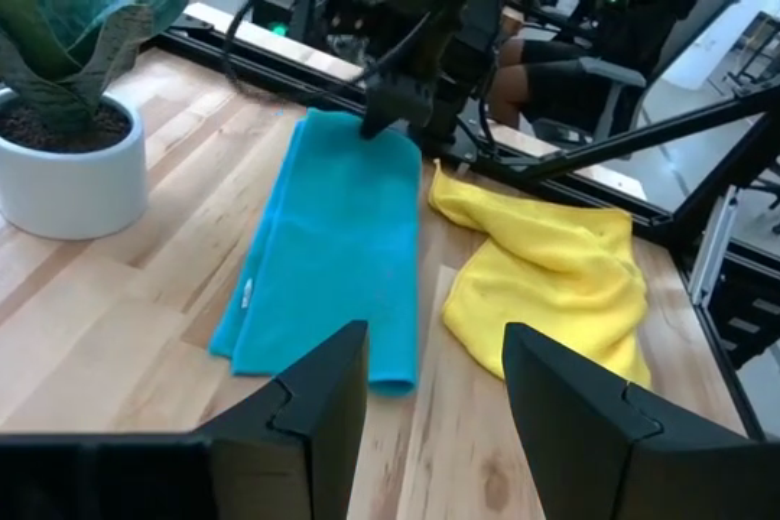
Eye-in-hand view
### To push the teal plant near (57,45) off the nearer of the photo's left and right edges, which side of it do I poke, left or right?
Right.

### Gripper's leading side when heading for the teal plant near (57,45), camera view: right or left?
Left.

